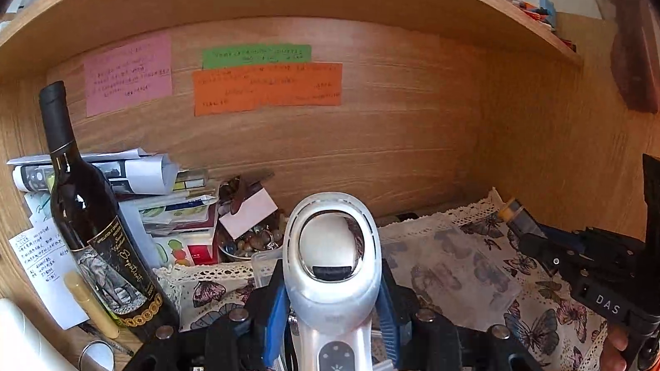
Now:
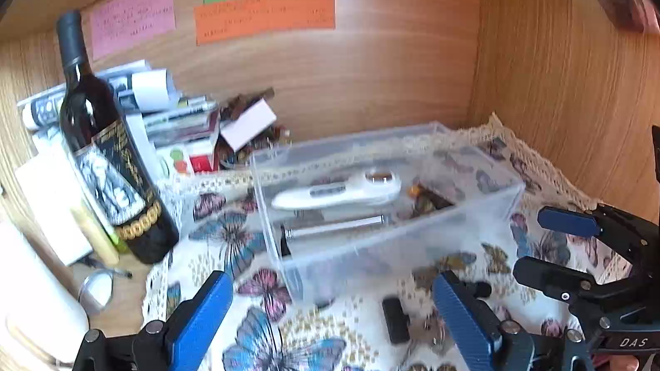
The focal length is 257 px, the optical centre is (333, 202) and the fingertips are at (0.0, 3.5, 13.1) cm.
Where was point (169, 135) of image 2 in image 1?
[167, 228]
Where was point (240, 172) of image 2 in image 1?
[240, 264]
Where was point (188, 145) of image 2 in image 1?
[187, 236]
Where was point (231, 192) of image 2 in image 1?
[231, 283]
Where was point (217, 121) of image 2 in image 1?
[216, 212]
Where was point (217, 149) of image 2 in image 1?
[216, 240]
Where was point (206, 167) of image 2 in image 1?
[206, 257]
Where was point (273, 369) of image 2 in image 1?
out of view
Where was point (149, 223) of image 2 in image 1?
[151, 314]
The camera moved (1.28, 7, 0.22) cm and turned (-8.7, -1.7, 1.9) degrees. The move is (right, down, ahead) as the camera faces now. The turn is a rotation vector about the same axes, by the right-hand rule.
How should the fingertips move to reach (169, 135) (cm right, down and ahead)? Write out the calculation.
Match in image 1: (167, 228)
Lens distortion: too large to triangulate
Depth by eye ~ 23.3 cm
Right of the camera ~ -18.0 cm
Down from the camera ~ -7.4 cm
From the fingertips = (right, down, depth) - fingertips = (-18.0, -7.4, 23.3) - (0.0, 3.5, 13.1) = (-18.0, -10.9, 10.2) cm
Is that point where the fingertips would close? no
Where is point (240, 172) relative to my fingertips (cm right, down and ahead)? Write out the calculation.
Match in image 1: (240, 264)
Lens distortion: too large to triangulate
Depth by eye ~ 30.4 cm
Right of the camera ~ -11.6 cm
Down from the camera ~ -3.8 cm
From the fingertips = (right, down, depth) - fingertips = (-11.6, -3.8, 30.4) - (0.0, 3.5, 13.1) = (-11.6, -7.3, 17.3) cm
Is that point where the fingertips would close? no
